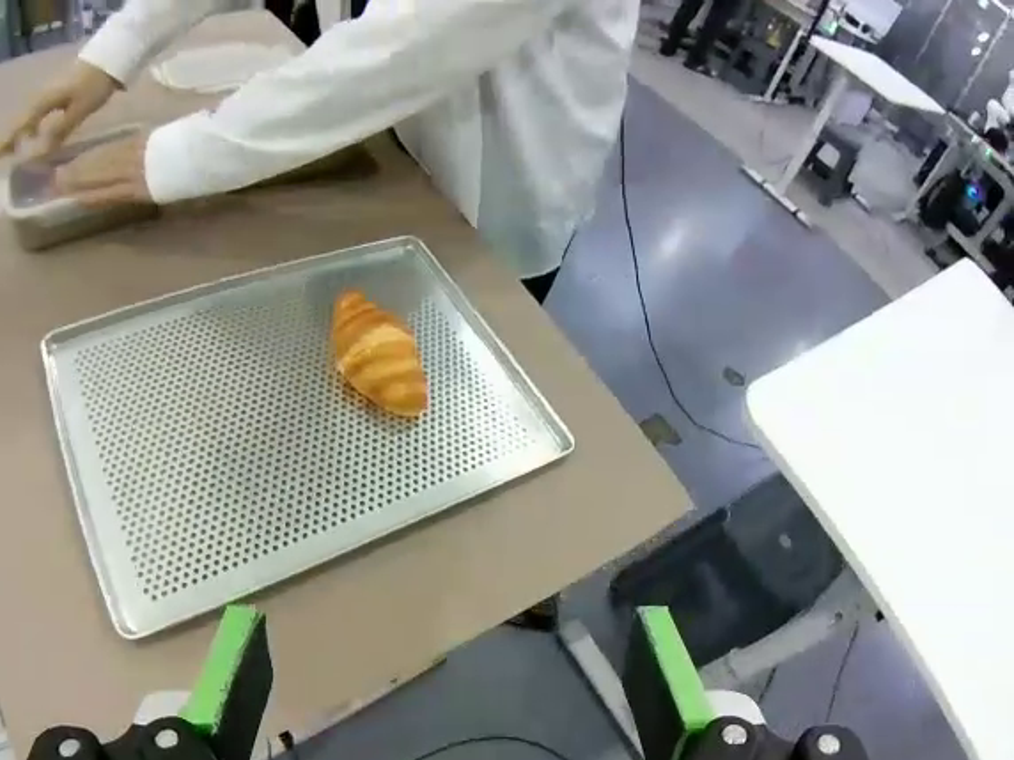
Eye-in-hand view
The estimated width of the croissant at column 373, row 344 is 69 mm.
